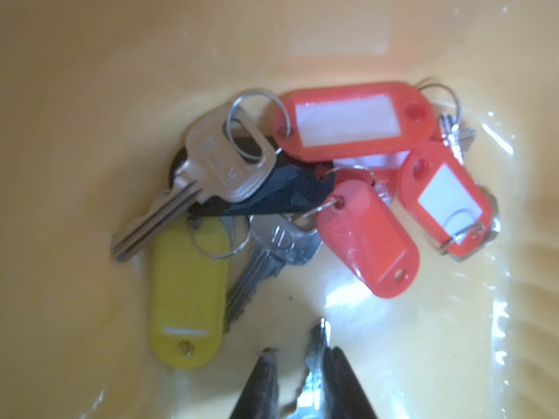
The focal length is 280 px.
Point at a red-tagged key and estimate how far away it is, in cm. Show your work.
Pixel: (362, 232)
Opposite edges: (344, 263), (393, 215)
Size in the image = √((393 - 344)² + (263 - 215)²) = 69 px
True size ≈ 2.1 cm
Depth = focal length · true size / size in the image = 280 · 2.1 / 69 = 8.5 cm
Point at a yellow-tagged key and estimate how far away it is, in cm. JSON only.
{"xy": [190, 277], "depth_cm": 8.7}
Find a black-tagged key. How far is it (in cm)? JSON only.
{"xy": [295, 189], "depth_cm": 8.4}
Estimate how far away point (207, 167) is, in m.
0.081
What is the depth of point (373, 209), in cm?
8.8
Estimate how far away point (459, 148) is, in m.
0.096
